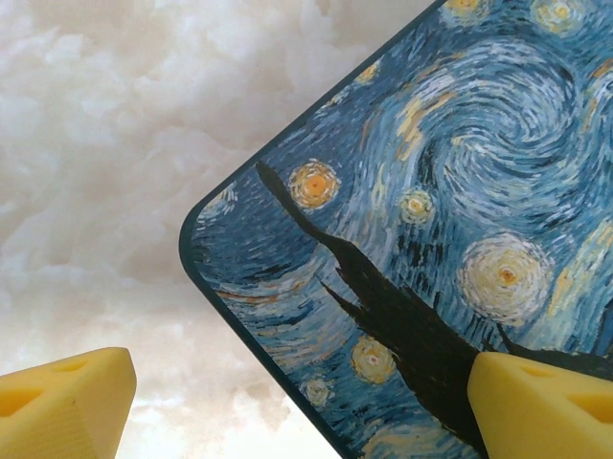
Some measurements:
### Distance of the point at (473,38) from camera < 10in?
yes

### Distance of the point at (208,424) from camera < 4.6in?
no

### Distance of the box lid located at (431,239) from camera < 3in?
no

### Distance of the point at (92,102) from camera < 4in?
no

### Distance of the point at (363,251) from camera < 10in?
yes

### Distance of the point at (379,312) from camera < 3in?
no

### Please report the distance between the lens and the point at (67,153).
approximately 7.1in

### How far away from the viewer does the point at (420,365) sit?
approximately 4.8in

